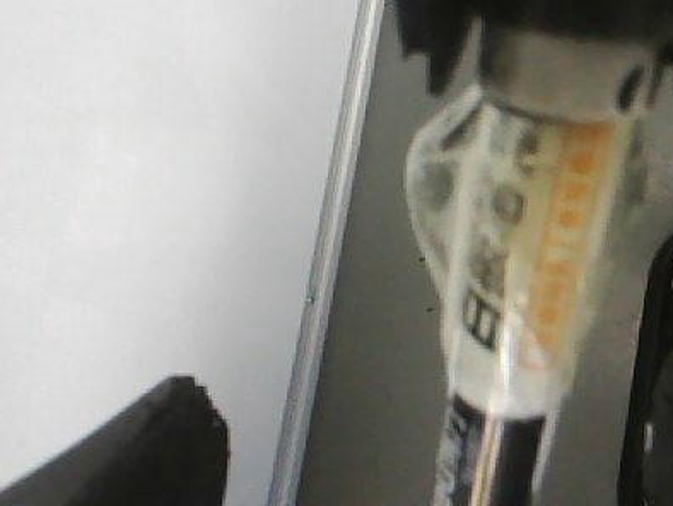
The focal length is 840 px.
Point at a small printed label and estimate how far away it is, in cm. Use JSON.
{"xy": [487, 458], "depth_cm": 10.3}
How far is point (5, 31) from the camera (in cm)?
30.4
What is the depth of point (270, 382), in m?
0.41
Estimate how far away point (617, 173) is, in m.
0.08
